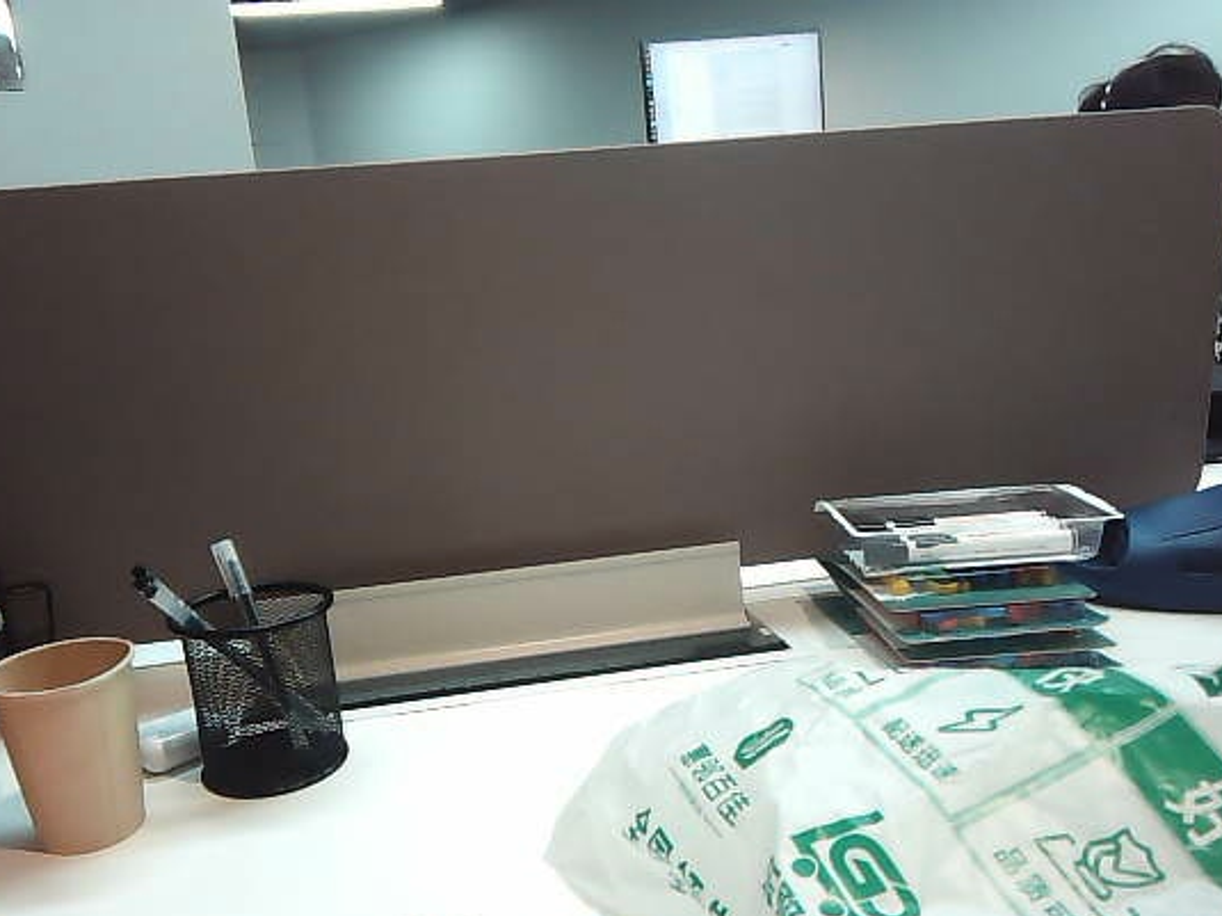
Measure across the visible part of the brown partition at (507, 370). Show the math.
Real span ≈ 29.1 cm
Edge pixels: (493, 159), (521, 564)
Span in the image = √((521 - 493)² + (564 - 159)²) = 406 px
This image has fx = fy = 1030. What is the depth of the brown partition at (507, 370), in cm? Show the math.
Distance = focal length · real span / span in the image = 1030 · 29.1 / 406 = 73.8 cm
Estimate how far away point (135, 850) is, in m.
0.526
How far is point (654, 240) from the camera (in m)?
0.743
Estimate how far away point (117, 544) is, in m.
0.740
